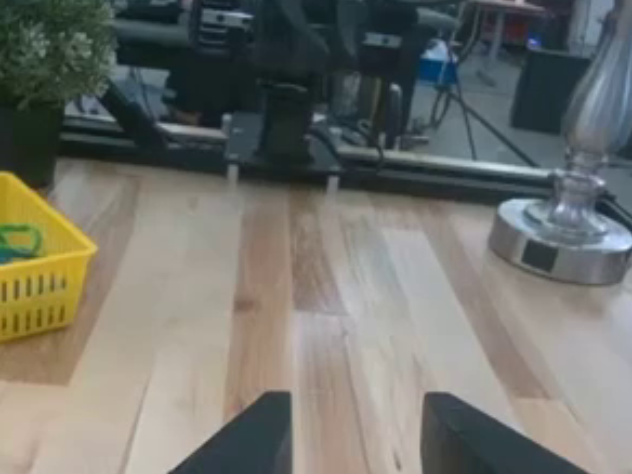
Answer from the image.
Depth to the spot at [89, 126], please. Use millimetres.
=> 765 mm
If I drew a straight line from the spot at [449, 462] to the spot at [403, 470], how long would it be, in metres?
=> 0.283 m
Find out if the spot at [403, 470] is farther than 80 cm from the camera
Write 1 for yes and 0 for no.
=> 0
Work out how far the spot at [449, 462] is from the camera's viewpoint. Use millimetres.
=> 90 mm
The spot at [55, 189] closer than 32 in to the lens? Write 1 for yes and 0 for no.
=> 1
